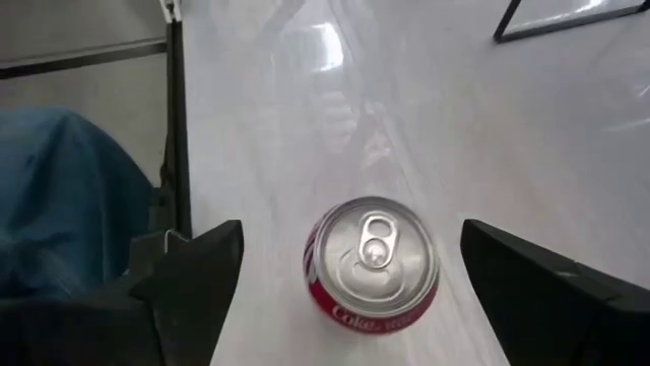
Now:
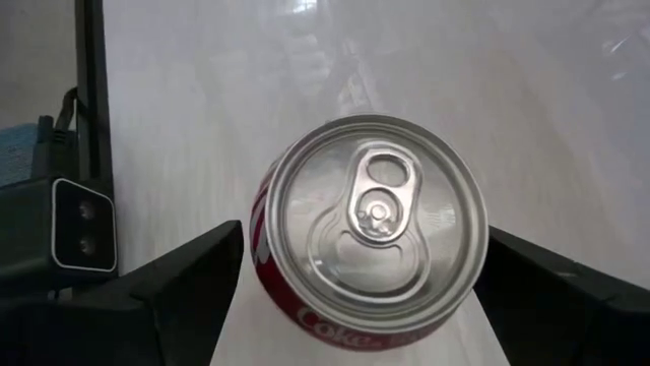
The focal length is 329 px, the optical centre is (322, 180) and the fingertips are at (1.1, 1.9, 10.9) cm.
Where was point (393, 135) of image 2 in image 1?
[384, 207]
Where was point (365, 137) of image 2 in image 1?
[368, 208]
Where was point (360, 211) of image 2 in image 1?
[365, 251]
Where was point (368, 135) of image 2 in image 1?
[369, 207]
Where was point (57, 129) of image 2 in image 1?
[161, 195]
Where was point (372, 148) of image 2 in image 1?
[371, 215]
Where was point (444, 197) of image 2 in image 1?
[413, 242]
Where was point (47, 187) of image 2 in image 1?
[162, 237]
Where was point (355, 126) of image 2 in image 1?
[362, 202]
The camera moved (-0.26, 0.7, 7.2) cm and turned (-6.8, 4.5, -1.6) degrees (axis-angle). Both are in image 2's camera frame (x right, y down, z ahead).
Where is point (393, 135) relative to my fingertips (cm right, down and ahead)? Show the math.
Match in image 1: (384, 207)
Lens distortion: small
Corrected for the turn = (384, 207) rotated by (6.8, -4.5, 1.6) degrees = (357, 169)
Shift in x = 357 − 393 = -36 px
Pixels from centre = 357 − 322 = 35 px
Depth = (focal length × move right − pixels from centre × move ahead) / shift = (329 × (-0.26) − 35 × 7.2) / (-36) = (-85.54 − 252) / (-36) = -337.54 / (-36) = 9.4 cm
Right of the camera = (x − centre x) × depth / focal length = (393 − 322) × 9.4 / 329 = 2.0 cm
Down from the camera = (y − centre y) × depth / focal length = (135 − 180) × 9.4 / 329 = -1.3 cm
Offset = (right, down, depth) − fingertips = (2.0, -1.3, 9.4) − (1.1, 1.9, 10.9) = (0.9, -3.2, -1.5) cm
Between the fingers? no
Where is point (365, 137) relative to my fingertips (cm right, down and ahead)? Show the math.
Match in image 1: (368, 208)
Lens distortion: small
Corrected for the turn = (368, 208) rotated by (6.8, -4.5, 1.6) degrees = (342, 170)
Shift in y = 170 − 137 = 33 px
Pixels from centre = 170 − 180 = -10 px
Depth = (focal length × move down − pixels from centre × move ahead) / shift = (329 × 0.7 − (-10) × 7.2) / 33 = (230.3 − (-72)) / 33 = 302.3 / 33 = 9.2 cm
Right of the camera = (x − centre x) × depth / focal length = (365 − 322) × 9.2 / 329 = 1.2 cm
Down from the camera = (y − centre y) × depth / focal length = (137 − 180) × 9.2 / 329 = -1.2 cm
Offset = (right, down, depth) − fingertips = (1.2, -1.2, 9.2) − (1.1, 1.9, 10.9) = (0.1, -3.1, -1.7) cm
Between the fingers? no
